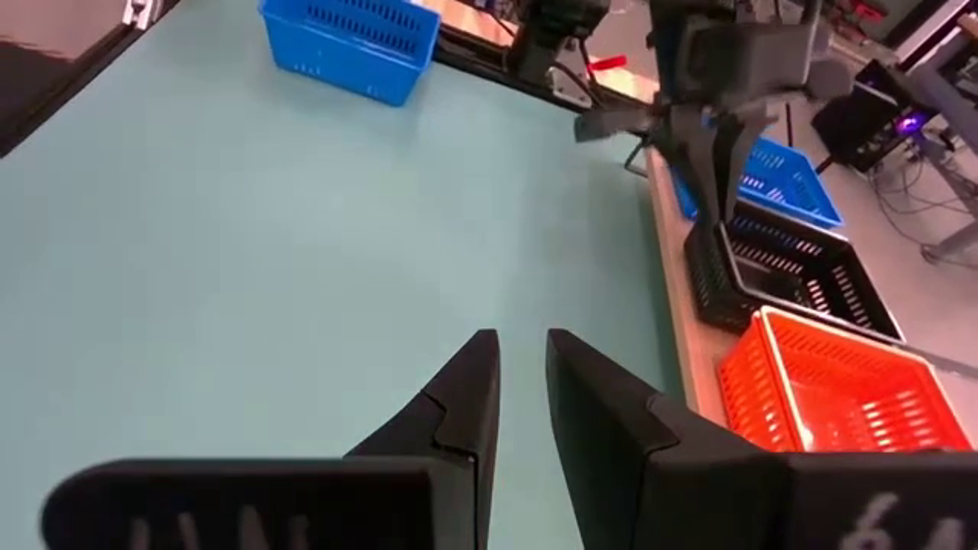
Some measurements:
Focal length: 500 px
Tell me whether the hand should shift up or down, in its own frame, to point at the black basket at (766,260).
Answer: down
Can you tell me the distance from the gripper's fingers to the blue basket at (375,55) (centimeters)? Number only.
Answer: 41.3
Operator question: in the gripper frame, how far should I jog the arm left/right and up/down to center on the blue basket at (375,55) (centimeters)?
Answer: left by 11.2, up by 8.1
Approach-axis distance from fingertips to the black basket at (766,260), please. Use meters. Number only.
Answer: 0.334
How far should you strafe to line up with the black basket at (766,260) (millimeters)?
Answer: right by 245
